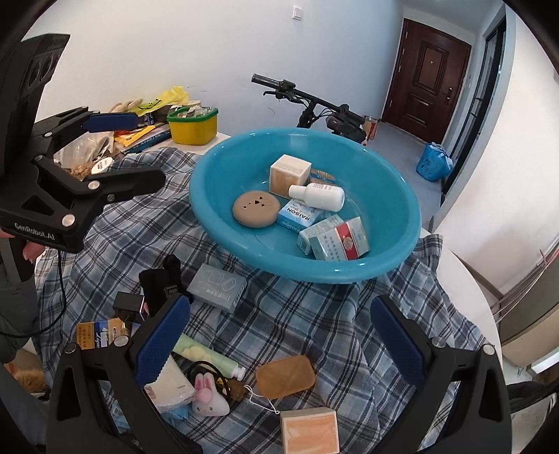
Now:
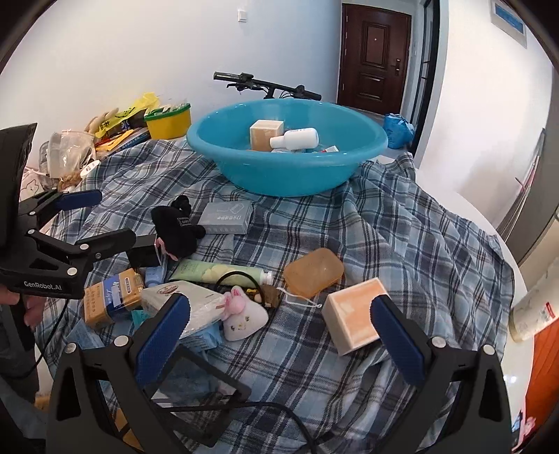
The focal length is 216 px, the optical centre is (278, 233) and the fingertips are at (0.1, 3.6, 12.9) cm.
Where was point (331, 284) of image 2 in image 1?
[296, 393]
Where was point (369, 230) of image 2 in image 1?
[355, 349]
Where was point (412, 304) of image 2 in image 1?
[359, 434]
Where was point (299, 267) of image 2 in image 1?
[271, 370]
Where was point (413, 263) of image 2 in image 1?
[389, 383]
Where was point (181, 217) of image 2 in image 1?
[169, 285]
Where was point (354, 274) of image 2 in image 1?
[321, 390]
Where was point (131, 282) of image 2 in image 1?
[118, 333]
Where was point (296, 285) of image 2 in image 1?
[264, 386]
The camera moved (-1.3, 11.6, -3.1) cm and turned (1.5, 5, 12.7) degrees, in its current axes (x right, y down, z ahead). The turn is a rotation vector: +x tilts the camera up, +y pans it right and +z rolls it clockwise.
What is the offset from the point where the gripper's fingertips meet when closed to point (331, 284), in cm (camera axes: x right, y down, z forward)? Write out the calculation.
Match in image 1: (296, 393)
Lens distortion: too large to triangulate
Depth by eye ≈ 21.4 cm
Right of the camera ≈ 5.5 cm
Down from the camera ≈ 5.3 cm
Offset = (right, down, depth) − fingertips = (5.5, 5.3, 21.4) − (0.1, 3.6, 12.9) = (5.4, 1.7, 8.5) cm
Between the fingers? no
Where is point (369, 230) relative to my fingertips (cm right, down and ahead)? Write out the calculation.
Match in image 1: (355, 349)
Lens distortion: too large to triangulate
Depth by eye ≈ 23.5 cm
Right of the camera ≈ 10.6 cm
Down from the camera ≈ -0.4 cm
Offset = (right, down, depth) − fingertips = (10.6, -0.4, 23.5) − (0.1, 3.6, 12.9) = (10.5, -4.0, 10.6) cm
Between the fingers? no
